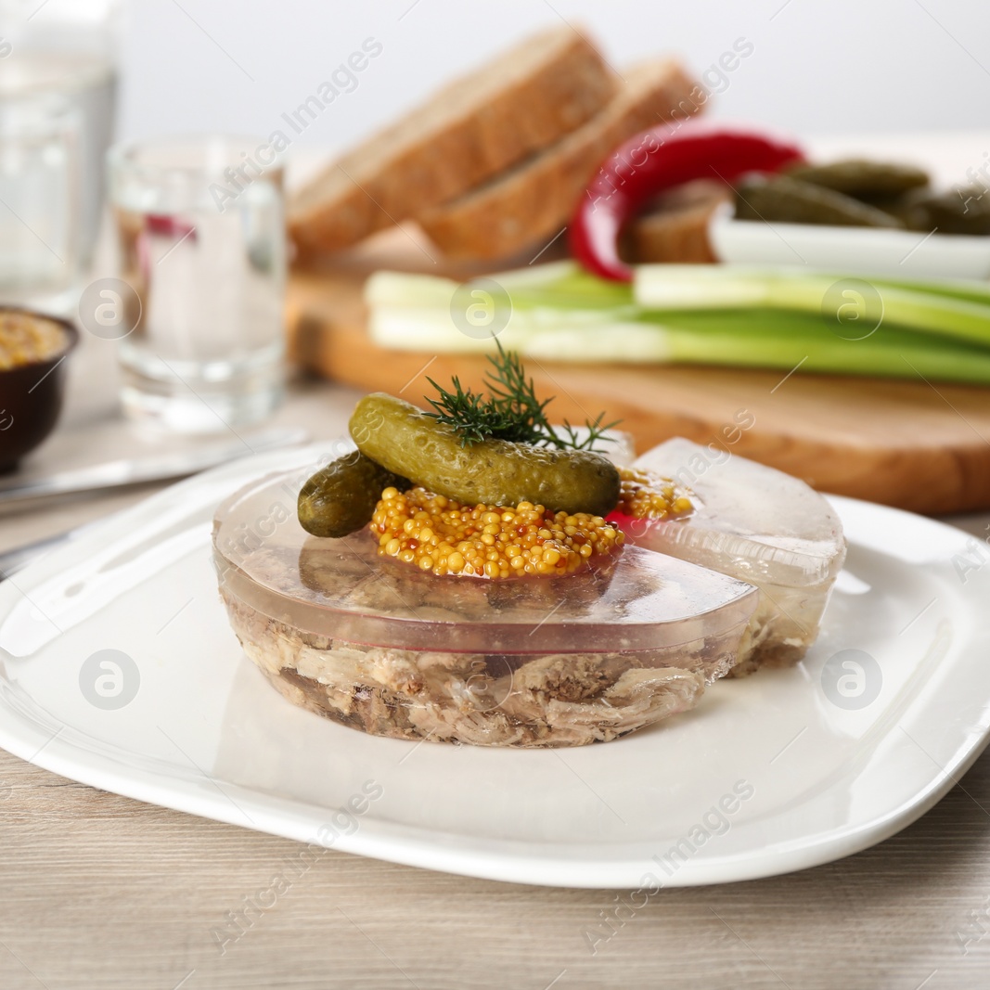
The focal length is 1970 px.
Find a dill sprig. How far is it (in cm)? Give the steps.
Pixel: (508, 410)
Edge pixels: (427, 379), (604, 433)
Size in the image = sqrt((604 - 427)^2 + (433 - 379)^2) = 185 px
Actual size: about 4.2 cm
Depth = focal length * actual size / size in the image = 1970 * 4.2 / 185 = 44.7 cm
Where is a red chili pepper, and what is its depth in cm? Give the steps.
Pixel: (662, 173)
Edge pixels: (570, 233), (763, 133)
Size in the image = sqrt((763 - 570)^2 + (233 - 133)^2) = 217 px
Actual size: about 7.6 cm
Depth = focal length * actual size / size in the image = 1970 * 7.6 / 217 = 69.0 cm
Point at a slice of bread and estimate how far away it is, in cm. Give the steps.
Pixel: (454, 140)
Edge pixels: (290, 235), (599, 57)
Size in the image = sqrt((599 - 290)^2 + (235 - 57)^2) = 357 px
Actual size: about 12.4 cm
Depth = focal length * actual size / size in the image = 1970 * 12.4 / 357 = 68.4 cm
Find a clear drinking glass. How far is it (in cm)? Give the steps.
Pixel: (199, 277)
Edge pixels: (197, 138), (206, 430)
Size in the image = sqrt((206 - 197)^2 + (430 - 138)^2) = 292 px
Actual size: about 8.8 cm
Depth = focal length * actual size / size in the image = 1970 * 8.8 / 292 = 59.4 cm
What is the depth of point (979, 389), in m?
0.571
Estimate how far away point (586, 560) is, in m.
0.424
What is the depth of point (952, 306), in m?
0.571
